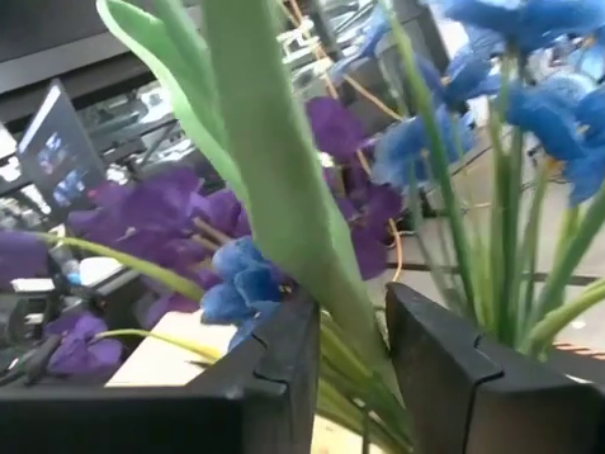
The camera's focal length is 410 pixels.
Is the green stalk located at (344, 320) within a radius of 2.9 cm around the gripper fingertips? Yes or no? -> yes
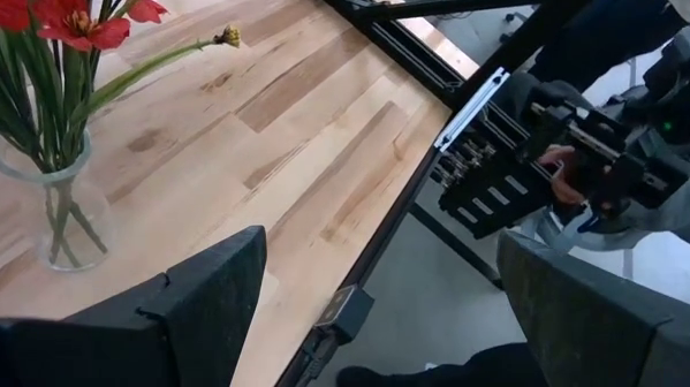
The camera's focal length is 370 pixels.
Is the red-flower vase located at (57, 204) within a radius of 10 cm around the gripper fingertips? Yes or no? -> no
